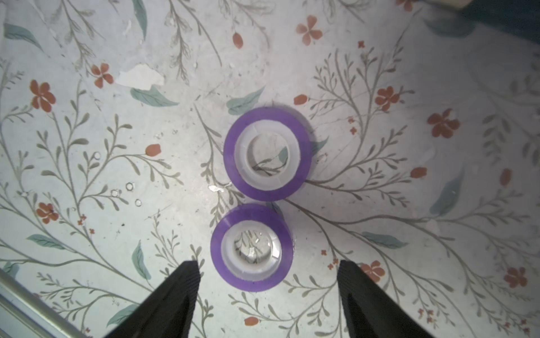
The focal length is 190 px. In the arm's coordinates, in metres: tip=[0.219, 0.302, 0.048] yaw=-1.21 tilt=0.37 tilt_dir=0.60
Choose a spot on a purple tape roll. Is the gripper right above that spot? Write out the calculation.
Purple tape roll: pixel (250, 211)
Where the gripper would land: (272, 242)
Offset right in the image ≈ -0.015 m
Offset up in the image ≈ 0.020 m
Image right, in the arm's axes = (cos(yaw), sin(yaw)) = (cos(-1.21), sin(-1.21)) = (0.353, -0.936)
Image up, in the arm's axes = (-sin(yaw), cos(yaw)) = (0.936, 0.353)
Move = offset right × image right + offset up × image up = -0.015 × (0.353, -0.936) + 0.020 × (0.936, 0.353) = (0.013, 0.021) m
Goal = tip + move = (0.219, 0.302) + (0.013, 0.021) = (0.232, 0.323) m
Length of the move = √(0.013² + 0.021²) = 0.025 m
Lined up (within 0.02 m)? 0.025 ≥ 0.02, so no
